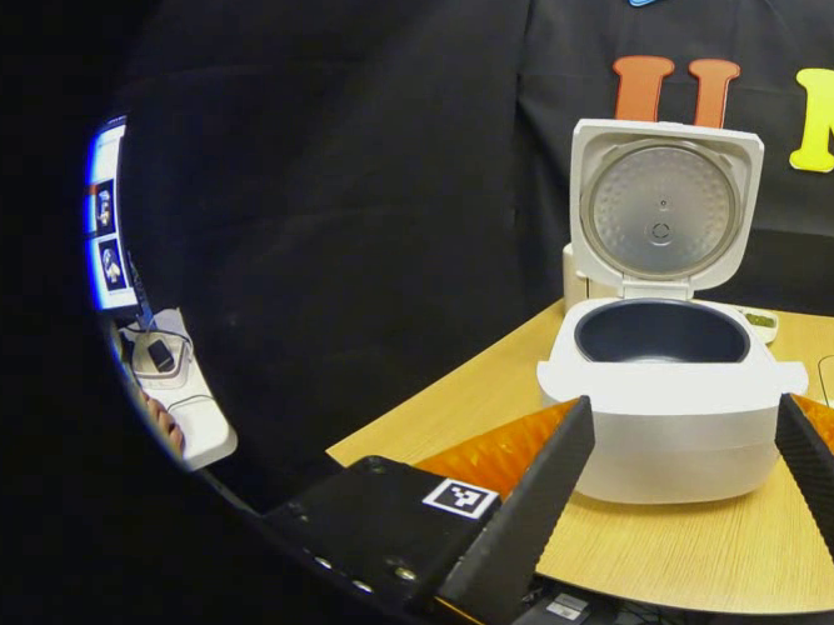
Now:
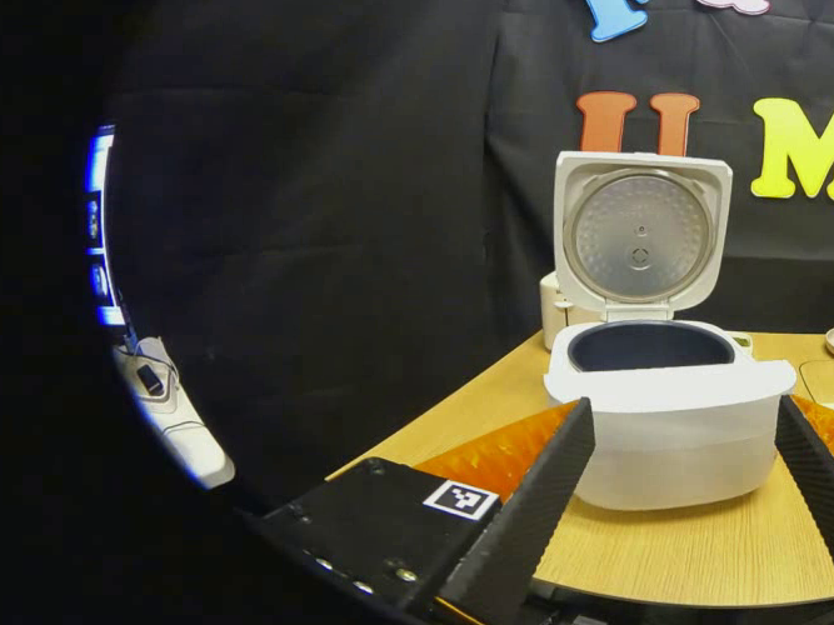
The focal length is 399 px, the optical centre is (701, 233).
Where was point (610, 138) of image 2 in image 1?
[646, 102]
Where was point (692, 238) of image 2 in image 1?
[717, 214]
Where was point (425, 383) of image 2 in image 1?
[446, 346]
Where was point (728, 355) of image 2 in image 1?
[742, 349]
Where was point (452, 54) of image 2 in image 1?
[482, 18]
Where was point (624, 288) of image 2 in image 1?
[643, 264]
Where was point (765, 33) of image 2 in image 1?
[811, 1]
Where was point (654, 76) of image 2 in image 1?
[694, 41]
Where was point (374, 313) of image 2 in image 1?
[397, 277]
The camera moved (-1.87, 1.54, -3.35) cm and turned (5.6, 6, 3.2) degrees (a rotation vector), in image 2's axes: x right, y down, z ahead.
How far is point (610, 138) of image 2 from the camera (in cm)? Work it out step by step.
Match in image 1: (646, 102)
Lens distortion: too large to triangulate
Estimated depth ≈ 92.8 cm
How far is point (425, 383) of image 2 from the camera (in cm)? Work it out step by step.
Match in image 1: (446, 346)
Lens distortion: too large to triangulate
Estimated depth ≈ 70.4 cm
